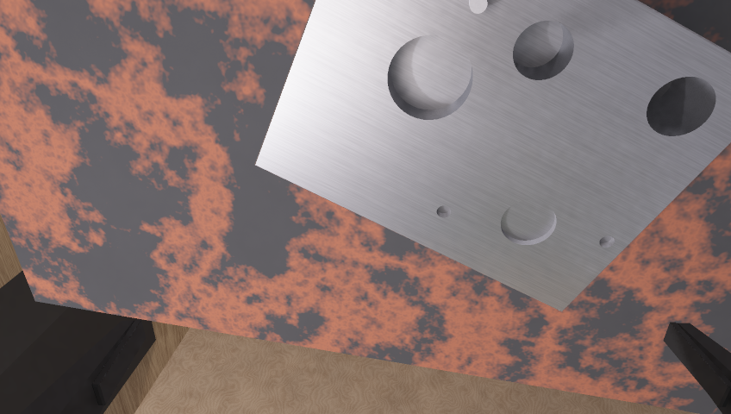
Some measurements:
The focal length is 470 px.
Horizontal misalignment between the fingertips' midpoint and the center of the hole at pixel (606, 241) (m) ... 0.098m
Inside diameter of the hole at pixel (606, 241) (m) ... 0.006m
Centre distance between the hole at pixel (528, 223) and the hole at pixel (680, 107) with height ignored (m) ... 0.074m
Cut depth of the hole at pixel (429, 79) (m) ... 0.013m
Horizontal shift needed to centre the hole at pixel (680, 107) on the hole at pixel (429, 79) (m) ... 0.096m
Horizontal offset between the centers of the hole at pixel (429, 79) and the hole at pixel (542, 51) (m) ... 0.044m
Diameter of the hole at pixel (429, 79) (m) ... 0.034m
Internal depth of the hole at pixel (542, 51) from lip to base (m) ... 0.020m
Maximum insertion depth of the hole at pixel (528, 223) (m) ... 0.004m
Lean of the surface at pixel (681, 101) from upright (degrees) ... 0 degrees
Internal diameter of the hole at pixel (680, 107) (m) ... 0.024m
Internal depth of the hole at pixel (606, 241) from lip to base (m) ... 0.004m
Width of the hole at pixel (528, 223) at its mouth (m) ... 0.024m
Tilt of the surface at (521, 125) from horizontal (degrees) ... 0 degrees
